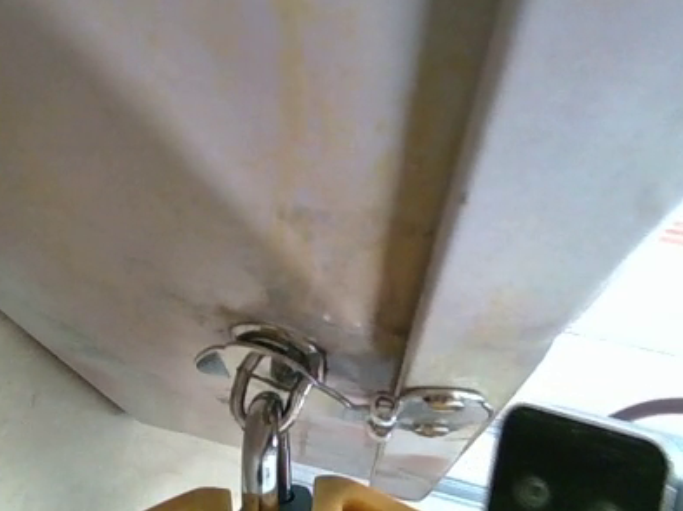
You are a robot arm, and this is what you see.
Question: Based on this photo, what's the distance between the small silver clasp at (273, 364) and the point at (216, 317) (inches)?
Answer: 0.4 in

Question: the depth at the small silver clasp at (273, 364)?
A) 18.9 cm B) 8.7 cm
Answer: B) 8.7 cm

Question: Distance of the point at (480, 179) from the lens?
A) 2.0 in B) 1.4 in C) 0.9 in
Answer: A) 2.0 in

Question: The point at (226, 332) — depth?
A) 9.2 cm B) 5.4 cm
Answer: A) 9.2 cm

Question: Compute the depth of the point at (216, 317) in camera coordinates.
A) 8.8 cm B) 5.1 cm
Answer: A) 8.8 cm

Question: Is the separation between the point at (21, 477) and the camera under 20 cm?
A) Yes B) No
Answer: A) Yes

